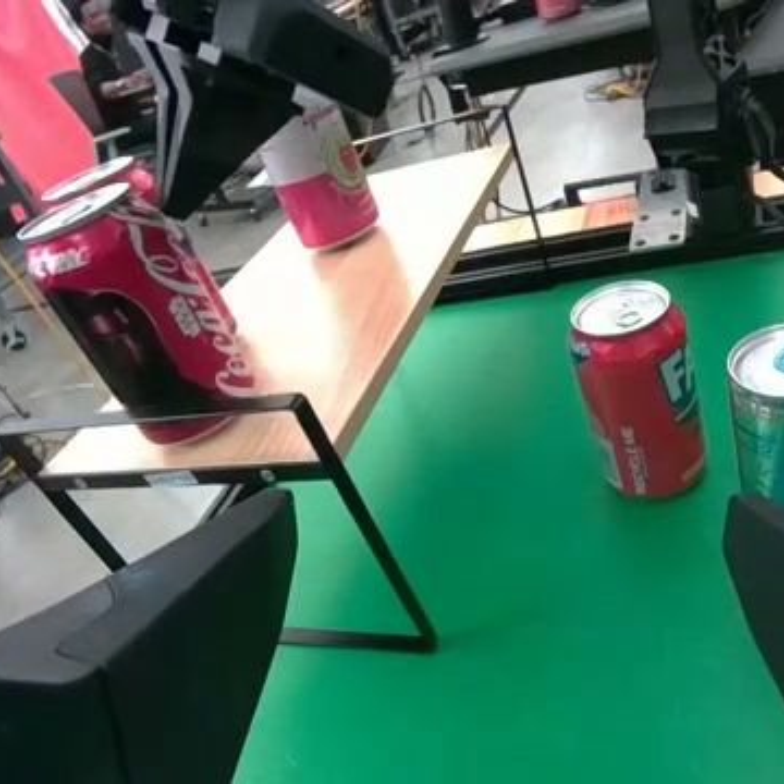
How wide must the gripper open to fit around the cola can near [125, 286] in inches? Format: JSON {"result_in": 2.6}
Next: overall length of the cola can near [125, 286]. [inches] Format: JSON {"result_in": 4.4}
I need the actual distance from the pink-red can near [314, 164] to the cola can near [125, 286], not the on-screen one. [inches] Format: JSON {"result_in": 8.7}
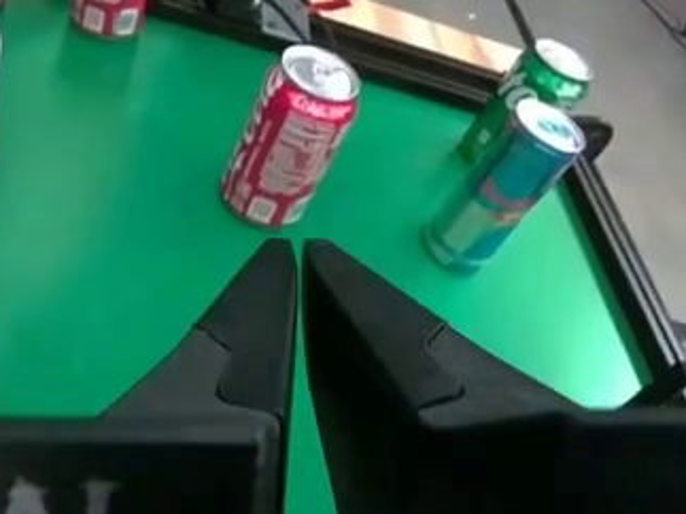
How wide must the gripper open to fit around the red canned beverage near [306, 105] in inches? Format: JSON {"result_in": 2.4}
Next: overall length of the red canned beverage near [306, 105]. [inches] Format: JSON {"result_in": 5.1}
